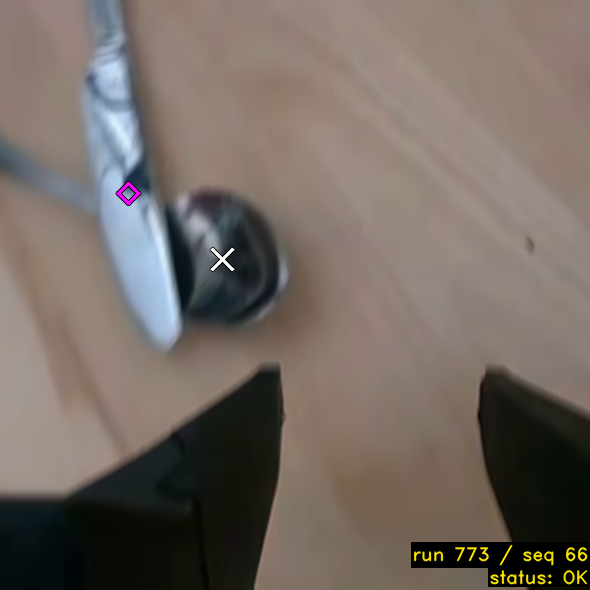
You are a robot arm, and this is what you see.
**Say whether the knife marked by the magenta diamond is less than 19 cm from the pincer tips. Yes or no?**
yes

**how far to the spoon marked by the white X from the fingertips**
6 cm

